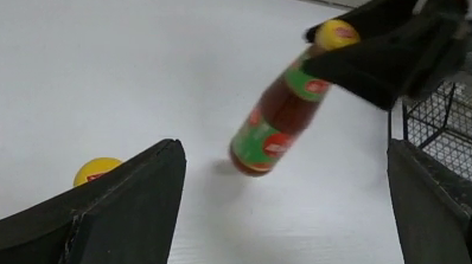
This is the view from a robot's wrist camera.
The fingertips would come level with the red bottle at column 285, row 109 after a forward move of 0.169 m.
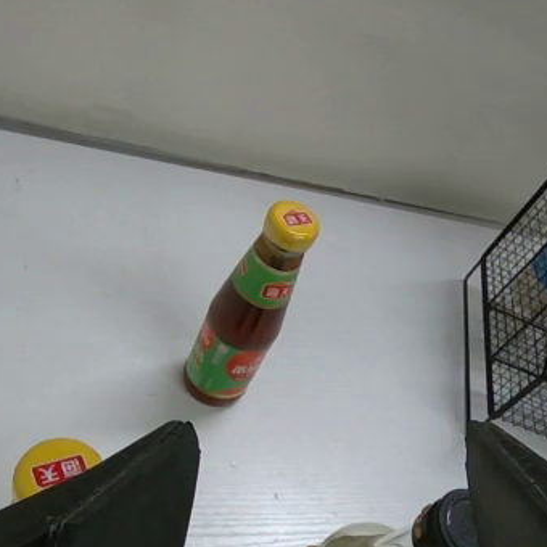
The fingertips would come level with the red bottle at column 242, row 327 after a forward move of 0.207 m.
